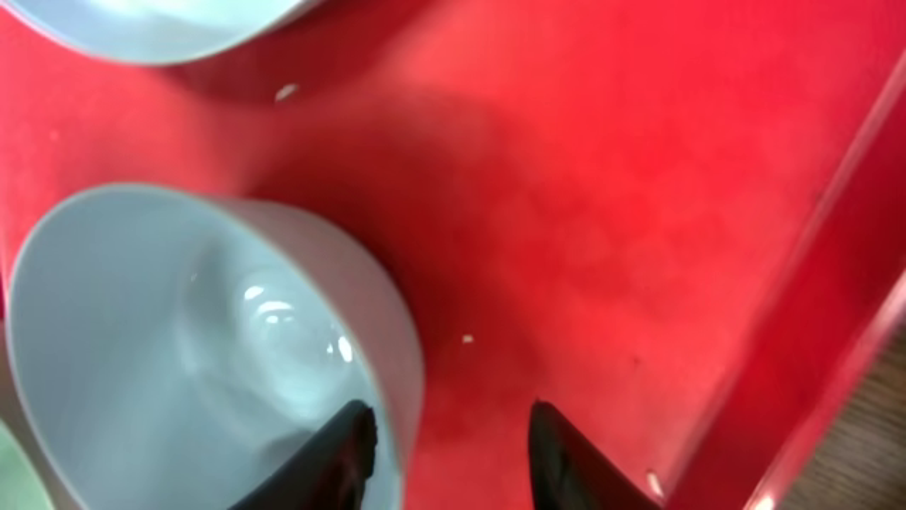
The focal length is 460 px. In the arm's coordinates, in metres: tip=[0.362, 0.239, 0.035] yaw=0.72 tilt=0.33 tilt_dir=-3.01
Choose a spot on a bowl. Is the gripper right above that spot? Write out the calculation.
Bowl: at (208, 319)
Spot straight below the gripper: (487, 340)
Gap right in the image: about -0.096 m
Gap up in the image: about -0.003 m
Image right, in the arm's axes = (cos(yaw), sin(yaw)) = (cos(0.72), sin(0.72)) = (0.752, 0.659)
Image up, in the arm's axes = (-sin(yaw), cos(yaw)) = (-0.659, 0.752)
Move = gap right * image right + gap up * image up = -0.096 * (0.752, 0.659) + (-0.003) * (-0.659, 0.752) = (-0.070, -0.066) m
Goal = tip + move = (0.362, 0.239) + (-0.070, -0.066) = (0.292, 0.173) m
Distance to move = sqrt((-0.070)^2 + (-0.066)^2) = 0.096 m
Lined up (within 0.02 m)? 0.096 >= 0.02, so no
